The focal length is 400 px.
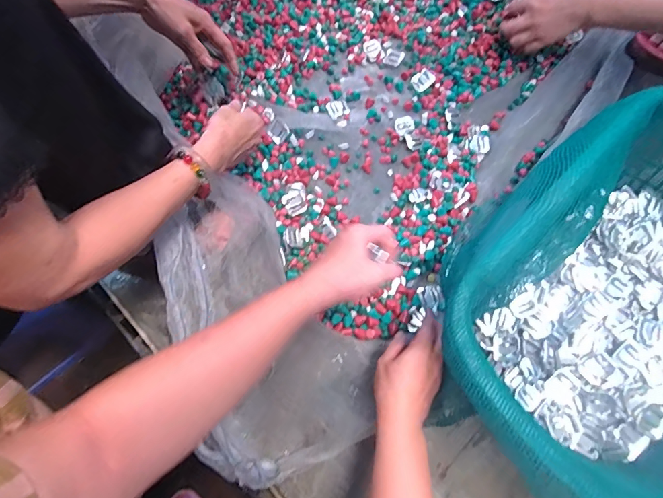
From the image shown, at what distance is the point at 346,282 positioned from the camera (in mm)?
363

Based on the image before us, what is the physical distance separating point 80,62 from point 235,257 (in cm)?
30.3

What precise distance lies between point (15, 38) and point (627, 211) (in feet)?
2.25

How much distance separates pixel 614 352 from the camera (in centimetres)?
48.4

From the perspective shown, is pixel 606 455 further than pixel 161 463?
Yes

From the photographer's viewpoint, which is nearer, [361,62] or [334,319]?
[334,319]

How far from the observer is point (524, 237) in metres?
0.52

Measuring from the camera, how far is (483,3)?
2.207 ft

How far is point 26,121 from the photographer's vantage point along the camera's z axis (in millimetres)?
266

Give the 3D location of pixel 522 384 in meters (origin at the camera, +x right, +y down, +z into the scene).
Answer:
(0.234, 0.166, 0.488)

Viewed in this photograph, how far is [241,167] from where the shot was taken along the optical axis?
1.986 ft

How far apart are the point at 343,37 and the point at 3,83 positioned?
59.1cm

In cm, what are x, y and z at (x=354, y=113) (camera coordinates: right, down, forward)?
(3.7, -22.3, 65.2)

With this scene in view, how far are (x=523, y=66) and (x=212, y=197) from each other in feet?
1.81

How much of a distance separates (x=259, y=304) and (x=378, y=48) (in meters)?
0.55

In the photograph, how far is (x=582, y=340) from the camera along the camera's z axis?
1.615 feet

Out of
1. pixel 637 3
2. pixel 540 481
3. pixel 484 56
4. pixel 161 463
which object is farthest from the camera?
pixel 484 56

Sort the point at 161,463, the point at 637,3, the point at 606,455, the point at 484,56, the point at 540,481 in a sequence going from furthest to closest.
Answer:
the point at 484,56 > the point at 637,3 > the point at 606,455 > the point at 540,481 > the point at 161,463

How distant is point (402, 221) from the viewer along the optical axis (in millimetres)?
591

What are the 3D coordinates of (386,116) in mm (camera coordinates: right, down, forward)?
(89, -216, 648)

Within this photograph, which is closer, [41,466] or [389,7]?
[41,466]

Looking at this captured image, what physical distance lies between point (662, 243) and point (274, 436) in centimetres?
57.1

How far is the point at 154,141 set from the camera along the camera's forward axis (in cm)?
41.7
